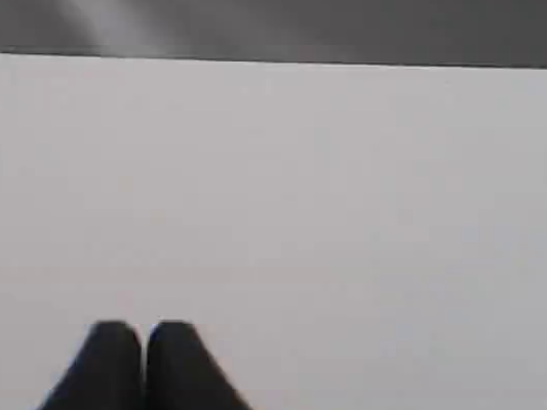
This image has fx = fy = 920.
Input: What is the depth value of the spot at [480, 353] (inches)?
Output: 16.4
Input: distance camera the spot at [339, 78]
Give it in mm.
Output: 638
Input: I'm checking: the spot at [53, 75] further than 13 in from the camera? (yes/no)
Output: Yes.
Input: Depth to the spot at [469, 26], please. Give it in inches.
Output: 47.7
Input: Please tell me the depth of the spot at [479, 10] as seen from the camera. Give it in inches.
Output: 47.3
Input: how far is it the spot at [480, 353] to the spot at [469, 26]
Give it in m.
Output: 0.859
